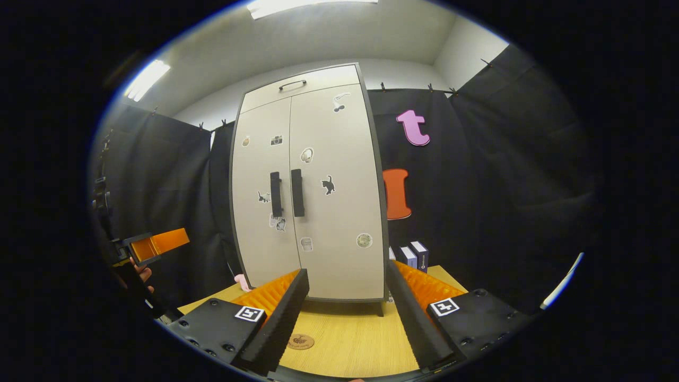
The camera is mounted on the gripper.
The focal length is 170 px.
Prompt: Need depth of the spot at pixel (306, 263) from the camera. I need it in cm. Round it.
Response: 48

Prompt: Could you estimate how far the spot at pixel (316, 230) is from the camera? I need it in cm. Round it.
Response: 47

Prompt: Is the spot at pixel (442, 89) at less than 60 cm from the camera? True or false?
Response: False.

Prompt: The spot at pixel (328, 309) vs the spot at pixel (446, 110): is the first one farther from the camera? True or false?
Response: False.

